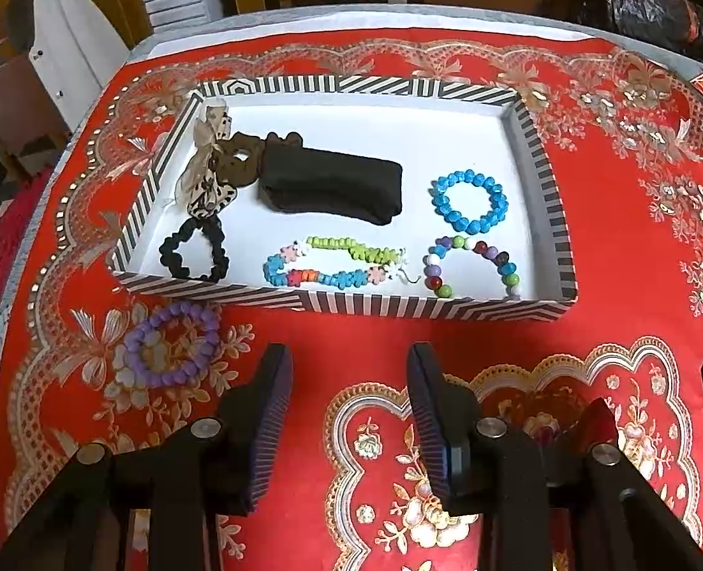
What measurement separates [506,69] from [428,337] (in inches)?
14.45

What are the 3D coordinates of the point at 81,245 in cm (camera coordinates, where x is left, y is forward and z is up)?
(25.2, 30.3, 3.2)

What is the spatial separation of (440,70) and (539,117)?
12.9cm

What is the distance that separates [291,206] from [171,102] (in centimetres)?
24.8

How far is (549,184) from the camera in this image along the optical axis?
0.279m

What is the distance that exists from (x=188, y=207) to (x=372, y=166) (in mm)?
150

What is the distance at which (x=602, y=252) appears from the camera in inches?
11.25

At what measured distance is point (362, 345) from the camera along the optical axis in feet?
0.850

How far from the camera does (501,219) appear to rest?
293mm

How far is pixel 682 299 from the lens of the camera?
0.854ft

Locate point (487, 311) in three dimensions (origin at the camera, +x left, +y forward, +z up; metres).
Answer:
(-0.088, 0.244, -0.017)

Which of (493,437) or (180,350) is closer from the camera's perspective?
(493,437)

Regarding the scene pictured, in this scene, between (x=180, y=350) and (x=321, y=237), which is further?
(x=321, y=237)

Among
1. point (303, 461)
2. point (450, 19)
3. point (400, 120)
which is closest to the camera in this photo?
point (303, 461)

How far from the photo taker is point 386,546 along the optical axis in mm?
199

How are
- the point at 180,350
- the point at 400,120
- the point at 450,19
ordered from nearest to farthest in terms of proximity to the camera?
1. the point at 180,350
2. the point at 400,120
3. the point at 450,19

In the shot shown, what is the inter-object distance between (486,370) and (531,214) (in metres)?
0.139

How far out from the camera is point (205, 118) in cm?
32.7

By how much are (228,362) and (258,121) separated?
24.0 centimetres

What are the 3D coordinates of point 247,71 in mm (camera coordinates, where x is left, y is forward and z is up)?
(128, 413, 257)

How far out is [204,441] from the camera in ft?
0.246

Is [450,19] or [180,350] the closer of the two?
[180,350]

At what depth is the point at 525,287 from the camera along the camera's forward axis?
270mm
